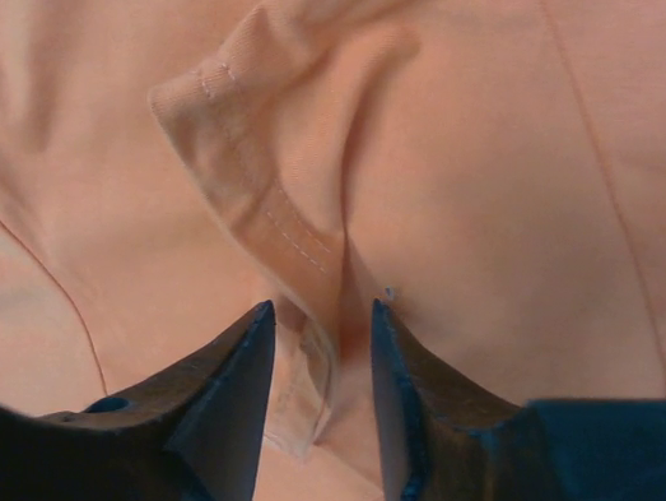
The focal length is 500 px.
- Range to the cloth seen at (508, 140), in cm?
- 12.4 cm.
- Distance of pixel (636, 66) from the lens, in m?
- 0.107 m.
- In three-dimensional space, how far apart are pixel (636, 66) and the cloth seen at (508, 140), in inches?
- 1.2 in.
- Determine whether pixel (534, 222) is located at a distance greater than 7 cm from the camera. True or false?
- True.
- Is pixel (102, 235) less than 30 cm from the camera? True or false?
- True.
